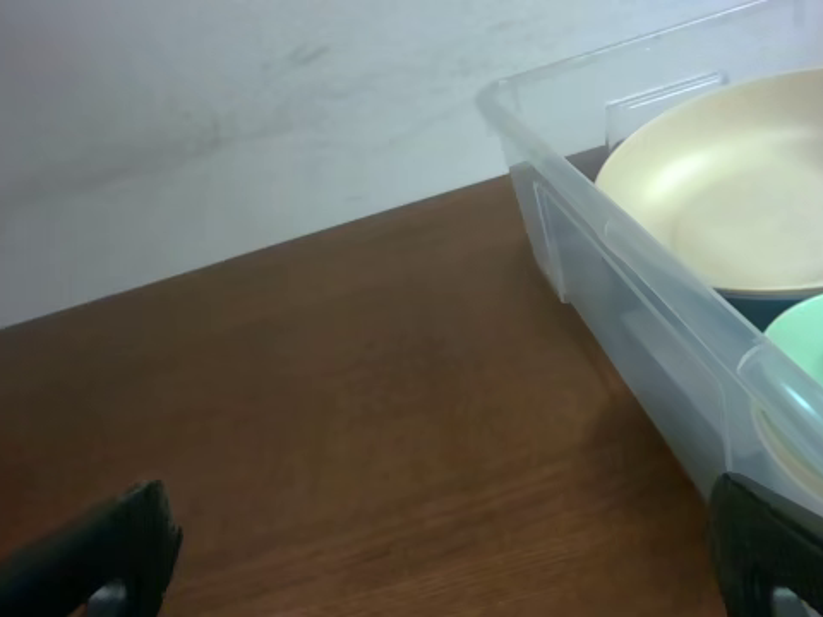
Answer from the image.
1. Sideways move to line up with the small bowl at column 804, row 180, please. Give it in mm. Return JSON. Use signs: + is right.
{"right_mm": 236}
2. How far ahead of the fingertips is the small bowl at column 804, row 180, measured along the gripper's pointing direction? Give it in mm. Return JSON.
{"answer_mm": 294}
